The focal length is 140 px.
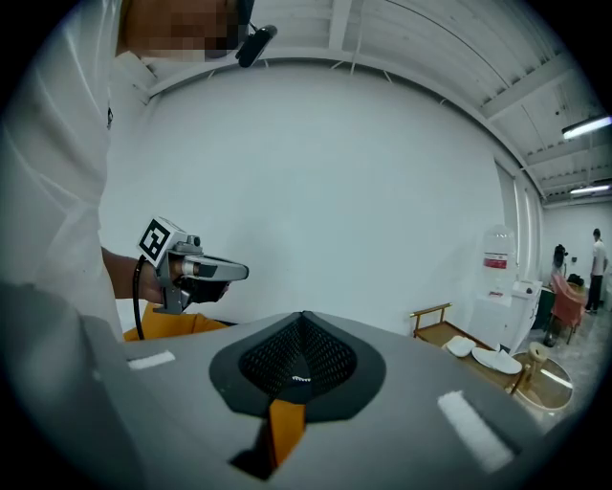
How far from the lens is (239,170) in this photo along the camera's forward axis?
2.649ft

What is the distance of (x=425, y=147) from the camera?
81.6 centimetres

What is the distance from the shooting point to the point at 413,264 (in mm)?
821

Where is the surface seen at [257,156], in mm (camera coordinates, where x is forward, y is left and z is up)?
(808, 303, 555)

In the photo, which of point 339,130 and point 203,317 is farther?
point 339,130

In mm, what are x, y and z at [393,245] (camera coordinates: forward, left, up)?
(819, -548, -9)

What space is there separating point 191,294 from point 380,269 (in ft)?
2.952

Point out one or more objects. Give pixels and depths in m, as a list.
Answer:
- wooden shelf [432, 311]: 0.728 m

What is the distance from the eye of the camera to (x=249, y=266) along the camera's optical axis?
2.671ft

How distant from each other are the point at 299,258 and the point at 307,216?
0.803 ft

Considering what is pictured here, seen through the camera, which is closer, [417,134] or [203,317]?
[203,317]

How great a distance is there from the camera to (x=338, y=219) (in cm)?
81.6

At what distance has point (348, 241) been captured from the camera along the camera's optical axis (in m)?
0.817

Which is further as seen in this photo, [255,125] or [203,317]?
[255,125]

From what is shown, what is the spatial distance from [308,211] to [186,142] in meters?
1.124

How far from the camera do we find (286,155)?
0.811 meters

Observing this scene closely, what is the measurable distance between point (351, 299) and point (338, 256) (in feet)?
0.915

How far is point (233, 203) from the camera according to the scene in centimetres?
80.9
